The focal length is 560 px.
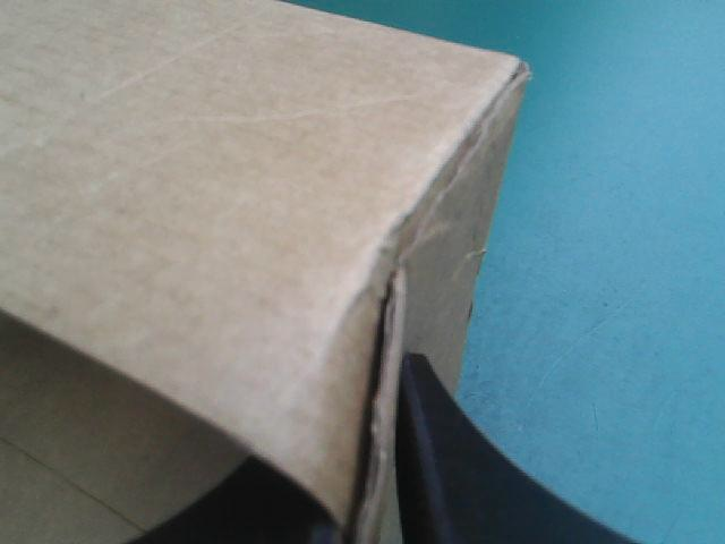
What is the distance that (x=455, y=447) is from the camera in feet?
0.27

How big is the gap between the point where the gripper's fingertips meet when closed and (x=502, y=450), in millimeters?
150

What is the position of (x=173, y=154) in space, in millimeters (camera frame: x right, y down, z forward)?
(-33, -16, 100)

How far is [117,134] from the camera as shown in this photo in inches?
4.08

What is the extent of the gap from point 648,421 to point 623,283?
6.8 centimetres

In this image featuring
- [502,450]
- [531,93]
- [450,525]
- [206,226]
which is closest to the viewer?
[450,525]

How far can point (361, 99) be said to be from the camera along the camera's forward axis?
0.12 metres

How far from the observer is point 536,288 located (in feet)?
0.94

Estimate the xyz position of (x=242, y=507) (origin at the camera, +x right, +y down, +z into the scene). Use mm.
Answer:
(-14, 31, 66)

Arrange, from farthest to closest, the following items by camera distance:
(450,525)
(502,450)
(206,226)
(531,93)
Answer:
(531,93) > (502,450) > (206,226) > (450,525)

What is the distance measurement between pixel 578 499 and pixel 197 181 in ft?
0.71

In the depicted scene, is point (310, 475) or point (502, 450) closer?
point (310, 475)

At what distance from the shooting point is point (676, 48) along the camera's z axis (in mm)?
363

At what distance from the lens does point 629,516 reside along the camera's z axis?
0.757 ft

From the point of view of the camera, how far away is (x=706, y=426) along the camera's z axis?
9.71 inches

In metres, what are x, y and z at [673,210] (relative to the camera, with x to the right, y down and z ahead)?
(0.167, -0.019, 0.303)

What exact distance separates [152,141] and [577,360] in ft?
0.74

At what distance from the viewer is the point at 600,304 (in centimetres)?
27.9

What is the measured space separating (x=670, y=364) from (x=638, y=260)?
55 mm

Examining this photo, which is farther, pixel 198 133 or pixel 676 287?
pixel 676 287

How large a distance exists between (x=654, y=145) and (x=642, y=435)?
16.7cm

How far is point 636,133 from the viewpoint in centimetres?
33.1

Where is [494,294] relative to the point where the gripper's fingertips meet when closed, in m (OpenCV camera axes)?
(0.066, -0.007, 0.163)

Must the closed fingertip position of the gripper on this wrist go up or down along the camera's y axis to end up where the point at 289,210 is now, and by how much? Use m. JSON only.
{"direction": "up", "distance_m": 0.038}

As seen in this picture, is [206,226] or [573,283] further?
[573,283]

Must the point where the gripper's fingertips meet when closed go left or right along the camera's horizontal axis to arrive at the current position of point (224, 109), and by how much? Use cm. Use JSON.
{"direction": "left", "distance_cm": 2.8}

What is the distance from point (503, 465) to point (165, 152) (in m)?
0.08
